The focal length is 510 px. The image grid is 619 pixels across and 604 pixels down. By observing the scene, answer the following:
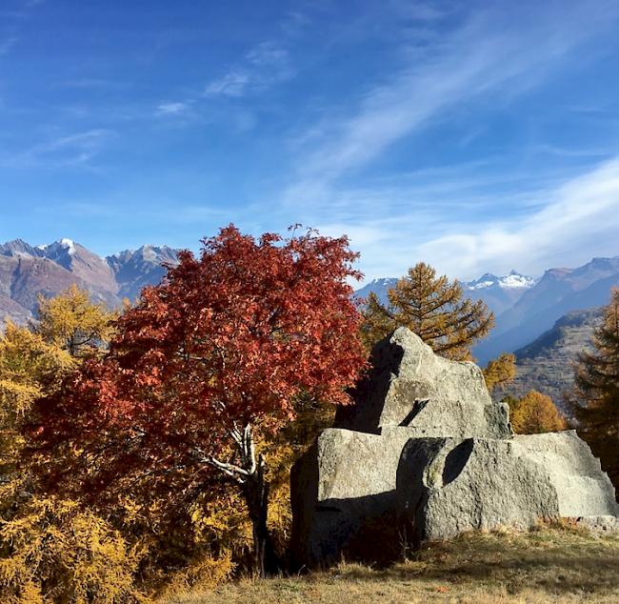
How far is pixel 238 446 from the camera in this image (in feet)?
48.9

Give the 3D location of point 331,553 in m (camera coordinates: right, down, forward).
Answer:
(0.62, 6.94, 13.97)

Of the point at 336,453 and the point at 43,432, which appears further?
the point at 336,453

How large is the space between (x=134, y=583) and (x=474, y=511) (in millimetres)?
13878

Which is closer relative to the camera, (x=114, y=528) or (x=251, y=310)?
(x=251, y=310)

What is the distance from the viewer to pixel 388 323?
104 feet

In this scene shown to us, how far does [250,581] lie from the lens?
12688 millimetres

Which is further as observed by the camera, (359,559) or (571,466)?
(571,466)

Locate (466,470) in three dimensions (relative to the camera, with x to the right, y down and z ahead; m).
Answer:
(3.89, 4.17, 12.59)

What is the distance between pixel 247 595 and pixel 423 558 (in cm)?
409

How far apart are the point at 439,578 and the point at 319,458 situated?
5.34 meters

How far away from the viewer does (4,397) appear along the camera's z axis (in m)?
18.3

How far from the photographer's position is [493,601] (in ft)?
29.8

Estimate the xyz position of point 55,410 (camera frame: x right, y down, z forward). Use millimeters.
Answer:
(-6023, 2565, 12039)

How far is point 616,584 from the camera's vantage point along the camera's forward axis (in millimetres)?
9617

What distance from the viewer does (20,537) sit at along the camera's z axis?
16.6m

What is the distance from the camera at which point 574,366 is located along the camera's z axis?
3881cm

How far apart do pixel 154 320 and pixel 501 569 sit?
921cm

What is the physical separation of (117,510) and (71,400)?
9.20 m

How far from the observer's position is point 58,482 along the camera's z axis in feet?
47.5

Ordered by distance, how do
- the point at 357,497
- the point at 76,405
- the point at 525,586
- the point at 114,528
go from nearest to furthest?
the point at 525,586 → the point at 76,405 → the point at 357,497 → the point at 114,528

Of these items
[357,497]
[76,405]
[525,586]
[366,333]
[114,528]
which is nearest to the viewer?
[525,586]

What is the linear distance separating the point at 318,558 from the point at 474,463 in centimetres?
516
